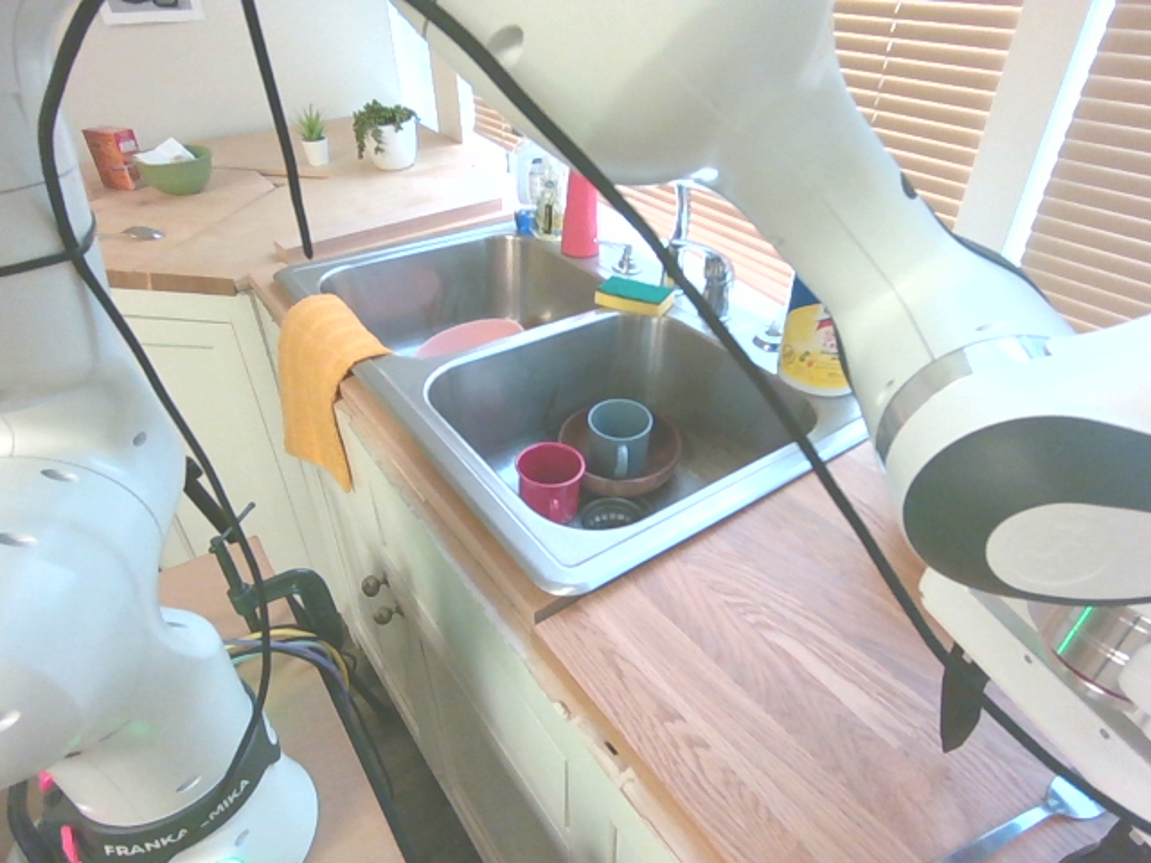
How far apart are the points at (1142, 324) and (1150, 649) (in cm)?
13.6
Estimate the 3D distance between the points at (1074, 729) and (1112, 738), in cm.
2.0
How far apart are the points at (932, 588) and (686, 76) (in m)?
0.364
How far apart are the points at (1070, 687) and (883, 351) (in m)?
0.198
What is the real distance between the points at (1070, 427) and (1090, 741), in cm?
21.0
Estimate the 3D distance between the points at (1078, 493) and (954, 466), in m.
0.036
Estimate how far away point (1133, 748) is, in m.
0.323
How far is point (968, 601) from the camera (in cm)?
40.3
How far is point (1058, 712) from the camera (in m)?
0.358
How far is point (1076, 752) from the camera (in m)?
0.352
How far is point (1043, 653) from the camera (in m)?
0.363
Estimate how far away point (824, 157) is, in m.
0.287
